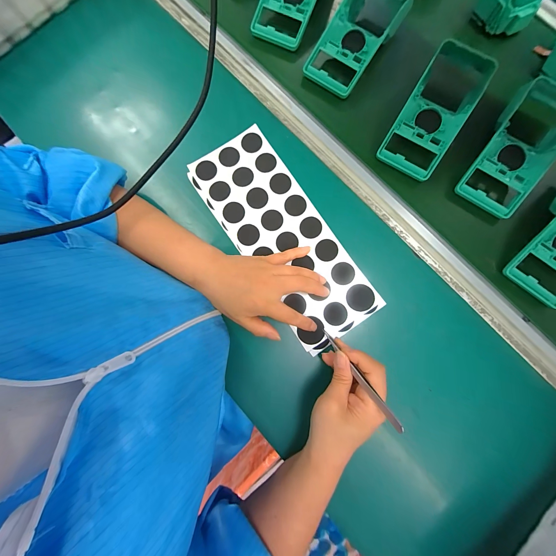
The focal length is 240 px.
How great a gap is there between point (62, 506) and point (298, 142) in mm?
420

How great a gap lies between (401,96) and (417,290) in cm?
28.0

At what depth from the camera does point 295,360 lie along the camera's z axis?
30.1 cm

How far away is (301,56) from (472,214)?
0.354 meters

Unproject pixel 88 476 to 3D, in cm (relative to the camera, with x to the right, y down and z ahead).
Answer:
(-11.7, 12.3, 15.0)

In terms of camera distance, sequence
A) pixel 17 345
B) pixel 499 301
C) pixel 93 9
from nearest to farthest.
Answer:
pixel 17 345 < pixel 499 301 < pixel 93 9

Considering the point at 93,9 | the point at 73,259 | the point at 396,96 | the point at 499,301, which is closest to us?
the point at 73,259

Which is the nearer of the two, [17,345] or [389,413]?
[17,345]

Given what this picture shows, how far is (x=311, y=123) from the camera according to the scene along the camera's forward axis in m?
0.363

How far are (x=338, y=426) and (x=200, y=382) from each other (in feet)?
0.444

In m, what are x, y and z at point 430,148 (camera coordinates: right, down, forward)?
(0.212, -0.180, 0.338)

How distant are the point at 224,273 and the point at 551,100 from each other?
0.511 m

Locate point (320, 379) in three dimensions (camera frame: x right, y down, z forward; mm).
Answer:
(51, 122, 291)

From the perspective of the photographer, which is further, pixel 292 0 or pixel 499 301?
pixel 292 0

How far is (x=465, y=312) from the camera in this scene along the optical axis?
0.309 meters

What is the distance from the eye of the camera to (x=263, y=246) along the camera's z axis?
0.325 m

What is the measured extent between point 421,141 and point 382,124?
59 mm

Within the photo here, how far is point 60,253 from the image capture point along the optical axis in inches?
7.41

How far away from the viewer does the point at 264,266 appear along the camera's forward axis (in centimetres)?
28.8

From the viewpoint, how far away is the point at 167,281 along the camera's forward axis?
0.262 metres

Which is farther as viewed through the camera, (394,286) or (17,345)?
(394,286)

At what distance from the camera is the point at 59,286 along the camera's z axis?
0.189 metres

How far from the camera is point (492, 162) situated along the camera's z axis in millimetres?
334
